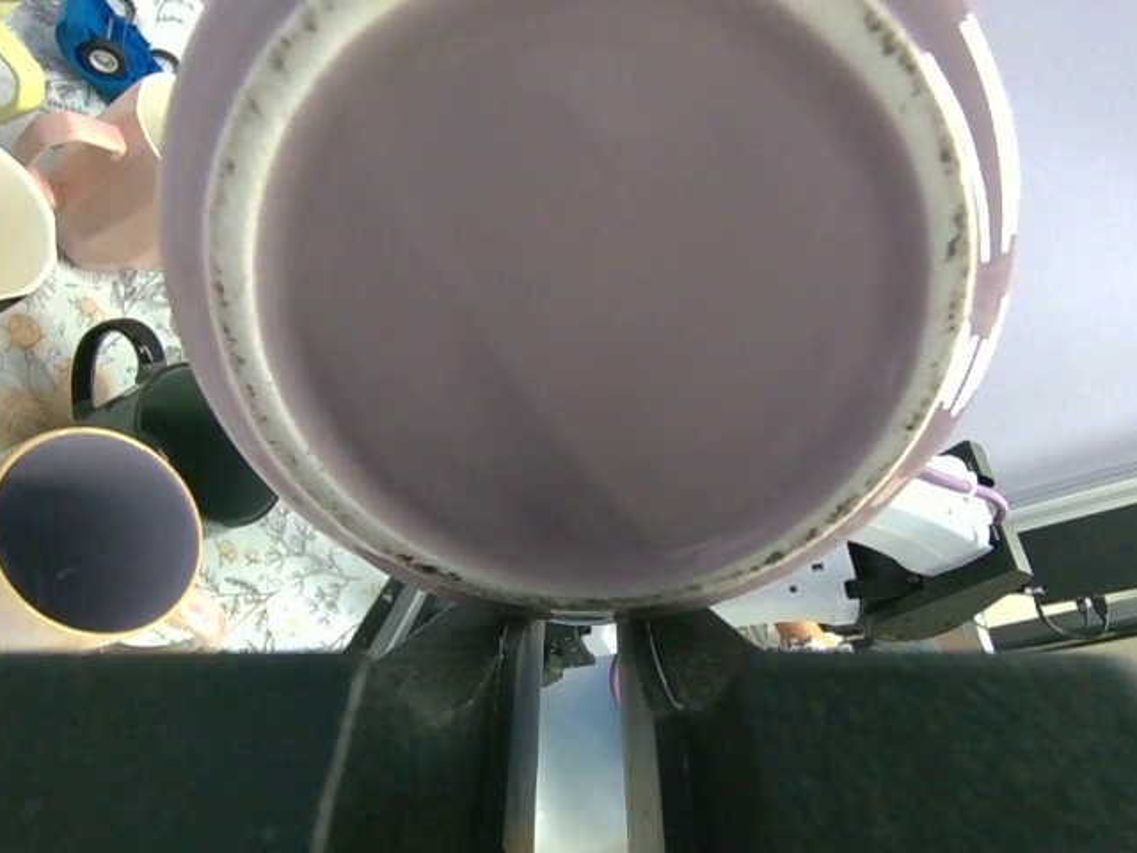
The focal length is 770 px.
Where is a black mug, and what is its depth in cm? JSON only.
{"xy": [157, 413], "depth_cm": 40.4}
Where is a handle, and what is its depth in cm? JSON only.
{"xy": [130, 329], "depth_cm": 38.3}
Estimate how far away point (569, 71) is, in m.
0.08
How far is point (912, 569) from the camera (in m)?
0.48
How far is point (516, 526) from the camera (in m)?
0.10
